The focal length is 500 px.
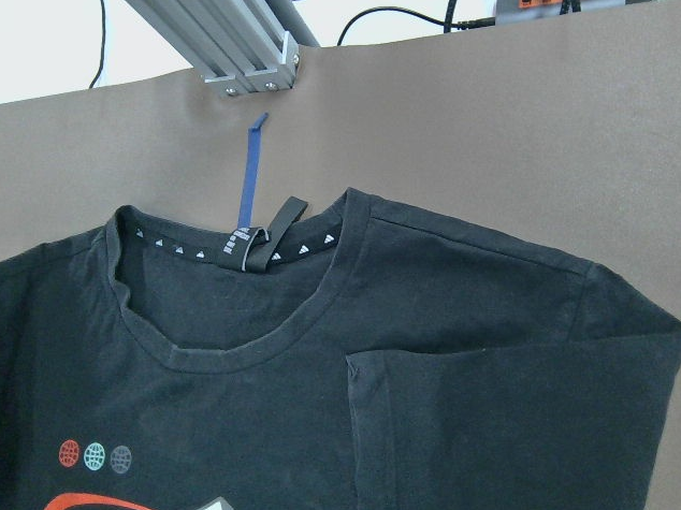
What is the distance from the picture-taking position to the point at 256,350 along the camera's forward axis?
318 millimetres

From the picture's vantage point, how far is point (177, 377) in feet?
1.09

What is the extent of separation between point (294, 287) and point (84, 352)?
17.2cm

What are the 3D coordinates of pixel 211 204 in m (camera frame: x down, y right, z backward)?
(-0.037, -0.095, -0.364)

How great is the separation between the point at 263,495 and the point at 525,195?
9.21 inches

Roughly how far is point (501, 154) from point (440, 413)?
0.513 feet

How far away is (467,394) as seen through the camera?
0.876 ft

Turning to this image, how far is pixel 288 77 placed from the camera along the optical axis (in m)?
0.35

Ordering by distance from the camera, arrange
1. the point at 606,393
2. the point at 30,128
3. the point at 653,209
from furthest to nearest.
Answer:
the point at 30,128 > the point at 653,209 > the point at 606,393

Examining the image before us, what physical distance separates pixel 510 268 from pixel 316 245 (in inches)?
4.78

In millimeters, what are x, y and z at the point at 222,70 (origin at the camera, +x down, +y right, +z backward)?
(-129, -82, -348)

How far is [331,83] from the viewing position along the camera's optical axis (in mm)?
351

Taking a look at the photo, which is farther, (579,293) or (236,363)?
(236,363)

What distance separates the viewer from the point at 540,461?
24.8cm

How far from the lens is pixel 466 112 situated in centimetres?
31.3

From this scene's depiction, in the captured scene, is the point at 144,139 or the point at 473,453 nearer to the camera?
the point at 473,453

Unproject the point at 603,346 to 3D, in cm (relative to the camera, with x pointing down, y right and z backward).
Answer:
(4.6, 13.1, -24.8)

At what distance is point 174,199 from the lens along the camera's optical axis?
377mm

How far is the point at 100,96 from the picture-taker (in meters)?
0.43

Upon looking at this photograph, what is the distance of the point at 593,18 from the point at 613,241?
140 mm

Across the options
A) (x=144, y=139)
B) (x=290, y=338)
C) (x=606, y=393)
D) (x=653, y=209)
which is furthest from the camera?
(x=144, y=139)

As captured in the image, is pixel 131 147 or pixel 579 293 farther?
pixel 131 147

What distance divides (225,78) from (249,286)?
0.15 m
